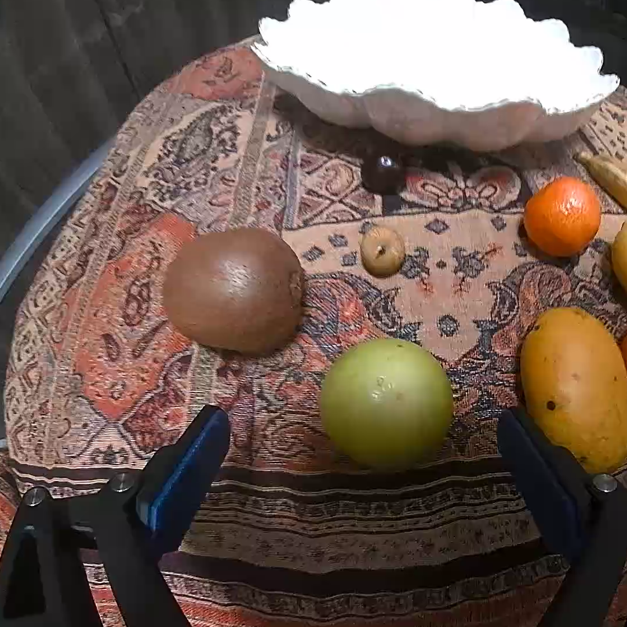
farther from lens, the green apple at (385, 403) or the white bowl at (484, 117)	The white bowl.
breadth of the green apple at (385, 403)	4.7 cm.
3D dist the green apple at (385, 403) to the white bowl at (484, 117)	14.8 cm.
